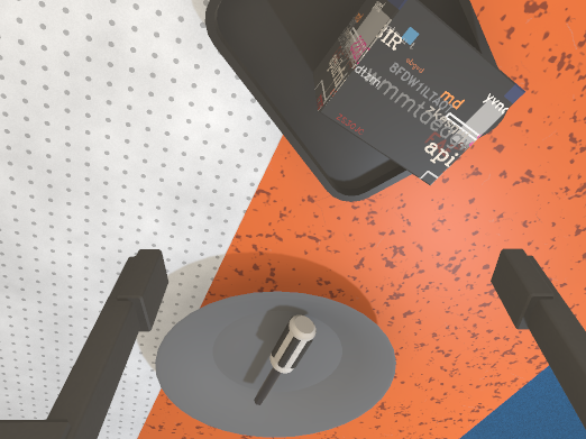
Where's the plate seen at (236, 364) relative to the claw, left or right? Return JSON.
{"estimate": "left"}
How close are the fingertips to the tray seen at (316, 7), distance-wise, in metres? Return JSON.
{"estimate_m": 0.141}
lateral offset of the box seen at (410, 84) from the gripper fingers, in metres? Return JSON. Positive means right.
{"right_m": 0.038}
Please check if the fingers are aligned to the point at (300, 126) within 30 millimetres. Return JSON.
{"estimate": true}
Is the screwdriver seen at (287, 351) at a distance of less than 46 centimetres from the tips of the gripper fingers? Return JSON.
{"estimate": true}
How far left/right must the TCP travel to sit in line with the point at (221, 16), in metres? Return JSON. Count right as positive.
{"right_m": -0.049}
